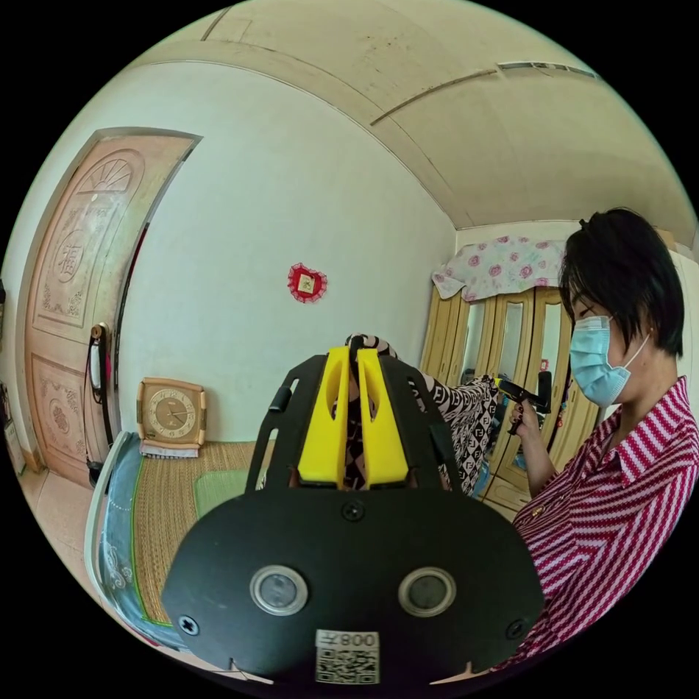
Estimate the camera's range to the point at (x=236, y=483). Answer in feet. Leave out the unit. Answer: 2.7
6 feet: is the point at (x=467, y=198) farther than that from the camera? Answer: yes
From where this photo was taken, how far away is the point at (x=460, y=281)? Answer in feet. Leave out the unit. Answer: 7.1
